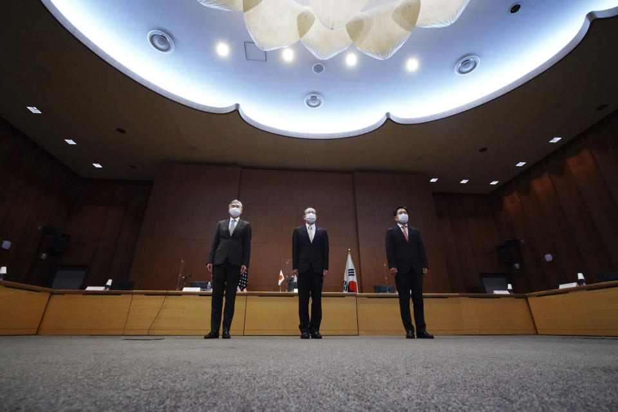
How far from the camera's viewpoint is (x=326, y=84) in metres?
5.71

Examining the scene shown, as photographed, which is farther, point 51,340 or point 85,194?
point 85,194

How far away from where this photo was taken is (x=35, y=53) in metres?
4.54

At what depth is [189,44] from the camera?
4.91 m

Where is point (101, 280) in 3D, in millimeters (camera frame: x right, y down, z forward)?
(-5453, 1953, 7395)

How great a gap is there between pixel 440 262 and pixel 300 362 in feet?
22.7

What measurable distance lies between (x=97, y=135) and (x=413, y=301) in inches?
288

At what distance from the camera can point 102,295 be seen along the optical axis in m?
4.38

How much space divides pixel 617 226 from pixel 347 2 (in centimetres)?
666

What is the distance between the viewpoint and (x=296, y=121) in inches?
264

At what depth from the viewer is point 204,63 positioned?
5.26 m

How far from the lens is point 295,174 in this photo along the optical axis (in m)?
7.80

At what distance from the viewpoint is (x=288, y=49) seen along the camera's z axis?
4949 mm

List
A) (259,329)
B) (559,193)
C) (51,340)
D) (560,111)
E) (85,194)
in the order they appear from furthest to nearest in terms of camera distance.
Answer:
(85,194), (559,193), (560,111), (259,329), (51,340)

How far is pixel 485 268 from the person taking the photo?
8328 mm

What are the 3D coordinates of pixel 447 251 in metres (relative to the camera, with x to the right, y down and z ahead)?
(4.16, 1.36, 8.45)

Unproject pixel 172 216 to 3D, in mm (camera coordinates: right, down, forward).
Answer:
(-3355, 262, 6938)

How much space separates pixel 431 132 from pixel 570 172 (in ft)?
11.5

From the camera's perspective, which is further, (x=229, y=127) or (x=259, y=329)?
(x=229, y=127)

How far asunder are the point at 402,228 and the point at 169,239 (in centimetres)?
556

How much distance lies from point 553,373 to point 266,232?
6500 mm

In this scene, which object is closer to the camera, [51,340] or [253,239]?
[51,340]

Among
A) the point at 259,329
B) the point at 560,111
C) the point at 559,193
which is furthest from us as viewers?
the point at 559,193
